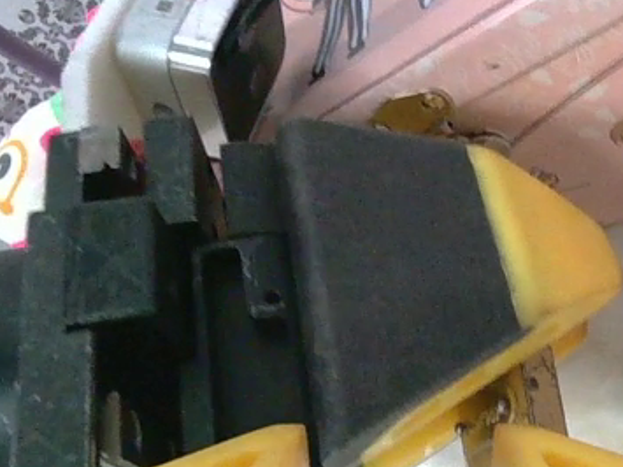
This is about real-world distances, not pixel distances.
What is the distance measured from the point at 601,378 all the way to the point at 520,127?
0.071 metres

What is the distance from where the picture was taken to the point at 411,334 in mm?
108

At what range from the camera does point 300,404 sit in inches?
4.46

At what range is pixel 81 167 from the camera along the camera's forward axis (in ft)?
0.375

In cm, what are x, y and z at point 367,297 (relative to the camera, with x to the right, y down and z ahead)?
(0.9, 1.0, 11.1)

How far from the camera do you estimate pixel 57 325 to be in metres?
0.098

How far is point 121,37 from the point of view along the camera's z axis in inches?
6.21

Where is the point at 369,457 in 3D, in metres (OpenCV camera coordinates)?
(0.010, 0.037, 0.116)

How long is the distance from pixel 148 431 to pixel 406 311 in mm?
42

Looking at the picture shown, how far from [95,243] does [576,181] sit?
0.398 ft

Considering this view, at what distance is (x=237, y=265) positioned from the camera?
0.124 meters

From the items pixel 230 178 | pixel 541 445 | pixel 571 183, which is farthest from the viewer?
pixel 571 183

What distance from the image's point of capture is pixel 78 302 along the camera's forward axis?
0.099 meters

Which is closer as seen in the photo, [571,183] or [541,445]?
[541,445]

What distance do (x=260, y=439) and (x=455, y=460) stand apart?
0.426 ft

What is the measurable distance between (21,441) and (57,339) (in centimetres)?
1.3

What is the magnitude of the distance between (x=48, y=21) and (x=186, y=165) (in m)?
0.688

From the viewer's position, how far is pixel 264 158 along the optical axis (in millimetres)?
130

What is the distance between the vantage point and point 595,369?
6.93 inches

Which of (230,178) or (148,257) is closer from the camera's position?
(148,257)

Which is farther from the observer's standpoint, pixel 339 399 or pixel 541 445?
pixel 339 399

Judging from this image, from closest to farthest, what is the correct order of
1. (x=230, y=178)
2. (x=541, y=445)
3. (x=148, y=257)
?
1. (x=541, y=445)
2. (x=148, y=257)
3. (x=230, y=178)

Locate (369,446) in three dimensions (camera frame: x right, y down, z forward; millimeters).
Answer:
(9, 34, 111)
